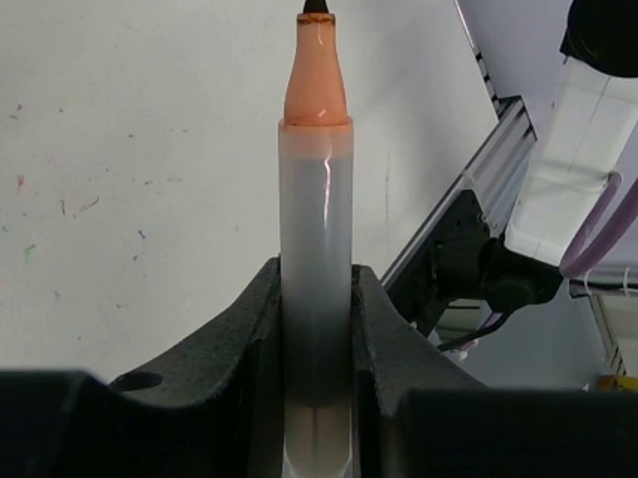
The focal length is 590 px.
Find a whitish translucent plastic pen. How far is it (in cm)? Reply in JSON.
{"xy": [316, 187], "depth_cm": 10.8}
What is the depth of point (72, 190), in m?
0.35
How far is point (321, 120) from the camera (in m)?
0.11
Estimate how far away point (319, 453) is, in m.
0.12
